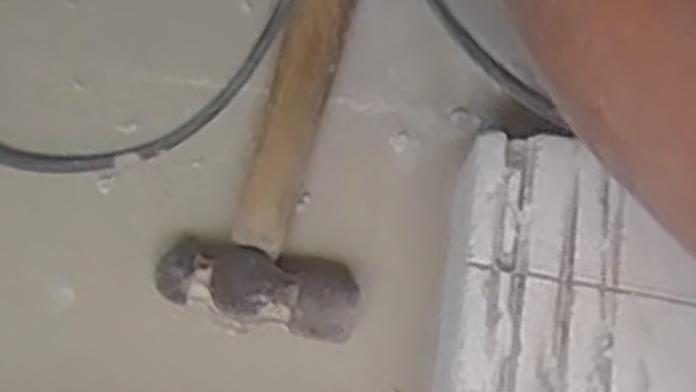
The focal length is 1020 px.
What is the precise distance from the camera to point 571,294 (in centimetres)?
45.2

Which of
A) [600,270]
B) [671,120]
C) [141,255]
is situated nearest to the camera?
[671,120]

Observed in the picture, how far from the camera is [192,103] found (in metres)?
0.536

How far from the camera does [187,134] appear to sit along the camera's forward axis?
532 millimetres

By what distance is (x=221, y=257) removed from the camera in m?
0.489

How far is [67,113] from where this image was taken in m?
0.530

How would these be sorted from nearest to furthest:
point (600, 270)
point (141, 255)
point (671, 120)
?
point (671, 120), point (600, 270), point (141, 255)

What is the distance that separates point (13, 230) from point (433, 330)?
0.217 metres

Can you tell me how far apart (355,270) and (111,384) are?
135mm

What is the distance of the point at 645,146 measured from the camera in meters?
0.330

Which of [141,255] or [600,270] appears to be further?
[141,255]

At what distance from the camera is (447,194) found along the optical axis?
0.530 metres

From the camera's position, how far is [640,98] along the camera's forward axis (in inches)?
13.08

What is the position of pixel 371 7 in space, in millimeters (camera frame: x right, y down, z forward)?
(11, -101, 560)

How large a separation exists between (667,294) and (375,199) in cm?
14.6

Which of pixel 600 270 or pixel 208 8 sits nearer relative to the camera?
pixel 600 270

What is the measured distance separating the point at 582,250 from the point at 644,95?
0.454 ft

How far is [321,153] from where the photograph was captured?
0.539 m

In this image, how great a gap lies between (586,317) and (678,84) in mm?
148

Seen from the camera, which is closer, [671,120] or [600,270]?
[671,120]

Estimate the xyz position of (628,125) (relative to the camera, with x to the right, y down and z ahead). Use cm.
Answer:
(8.5, -2.1, 33.4)

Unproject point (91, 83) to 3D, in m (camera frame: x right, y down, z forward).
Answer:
(-0.136, -0.060, 0.535)

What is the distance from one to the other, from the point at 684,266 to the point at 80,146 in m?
0.292
